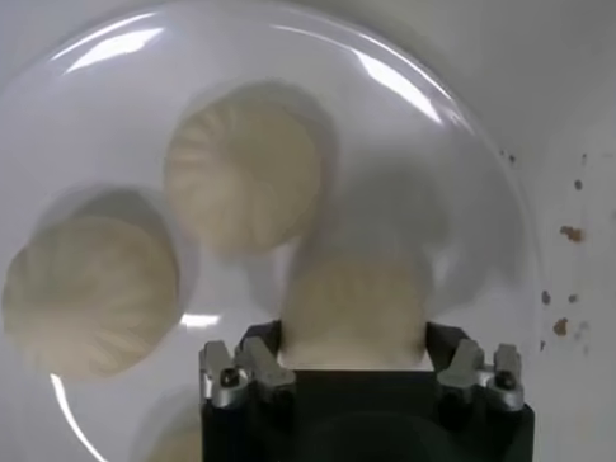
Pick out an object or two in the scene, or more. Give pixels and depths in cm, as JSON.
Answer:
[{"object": "plate", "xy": [432, 137], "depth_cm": 23.0}, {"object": "table", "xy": [572, 231], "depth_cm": 23.9}]

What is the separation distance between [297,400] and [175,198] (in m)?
0.128

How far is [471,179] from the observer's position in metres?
0.230

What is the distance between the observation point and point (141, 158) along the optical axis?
9.13 inches

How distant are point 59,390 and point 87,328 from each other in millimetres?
53

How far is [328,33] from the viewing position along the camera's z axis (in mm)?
221

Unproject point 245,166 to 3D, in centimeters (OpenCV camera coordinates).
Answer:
(-3.1, -3.3, 21.5)

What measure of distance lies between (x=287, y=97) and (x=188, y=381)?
0.168 meters

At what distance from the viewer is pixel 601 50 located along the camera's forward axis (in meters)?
0.237

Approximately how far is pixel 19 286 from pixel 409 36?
247 millimetres

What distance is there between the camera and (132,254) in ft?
0.728

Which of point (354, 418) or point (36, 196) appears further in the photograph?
point (36, 196)

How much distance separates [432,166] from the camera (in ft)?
0.759

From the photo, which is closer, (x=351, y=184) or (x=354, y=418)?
(x=354, y=418)

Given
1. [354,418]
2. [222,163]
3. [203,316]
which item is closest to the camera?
[354,418]

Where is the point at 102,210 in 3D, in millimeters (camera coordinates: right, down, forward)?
(-112, -11, 233)

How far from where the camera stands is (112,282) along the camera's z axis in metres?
0.216

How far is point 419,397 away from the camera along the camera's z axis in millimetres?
144
